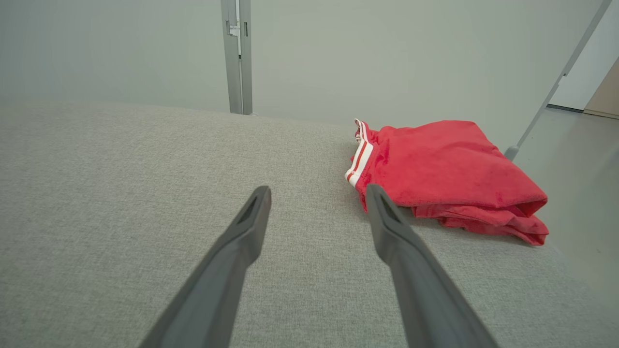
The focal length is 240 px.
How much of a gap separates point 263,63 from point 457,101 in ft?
2.002

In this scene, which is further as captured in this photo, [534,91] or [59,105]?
[534,91]

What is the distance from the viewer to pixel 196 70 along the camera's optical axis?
71.2 cm

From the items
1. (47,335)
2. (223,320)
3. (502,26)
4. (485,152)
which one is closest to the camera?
(223,320)

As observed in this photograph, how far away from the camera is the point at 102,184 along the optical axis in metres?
0.252

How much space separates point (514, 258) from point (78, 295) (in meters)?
0.384

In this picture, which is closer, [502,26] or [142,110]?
[142,110]

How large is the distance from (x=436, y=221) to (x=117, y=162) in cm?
38.1

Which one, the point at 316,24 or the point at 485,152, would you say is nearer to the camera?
the point at 485,152

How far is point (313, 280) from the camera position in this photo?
0.196 metres

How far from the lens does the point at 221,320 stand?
0.204 feet

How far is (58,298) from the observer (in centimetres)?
16.5

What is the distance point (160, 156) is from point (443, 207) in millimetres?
335

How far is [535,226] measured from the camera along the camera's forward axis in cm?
24.2

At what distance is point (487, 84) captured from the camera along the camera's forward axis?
0.708m

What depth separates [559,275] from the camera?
22.4 cm

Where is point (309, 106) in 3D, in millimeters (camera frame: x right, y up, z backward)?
(6, 217, -775)

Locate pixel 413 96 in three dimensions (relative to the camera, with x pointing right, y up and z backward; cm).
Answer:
(32.8, 23.7, -74.1)

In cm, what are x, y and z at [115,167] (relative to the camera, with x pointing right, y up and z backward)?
(-22.8, 0.6, -27.8)

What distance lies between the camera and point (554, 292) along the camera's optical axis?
20.9cm

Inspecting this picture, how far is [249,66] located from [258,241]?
732mm

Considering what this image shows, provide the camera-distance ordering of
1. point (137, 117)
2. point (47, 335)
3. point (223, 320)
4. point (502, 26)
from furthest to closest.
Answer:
point (502, 26)
point (137, 117)
point (47, 335)
point (223, 320)

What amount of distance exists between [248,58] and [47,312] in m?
0.699
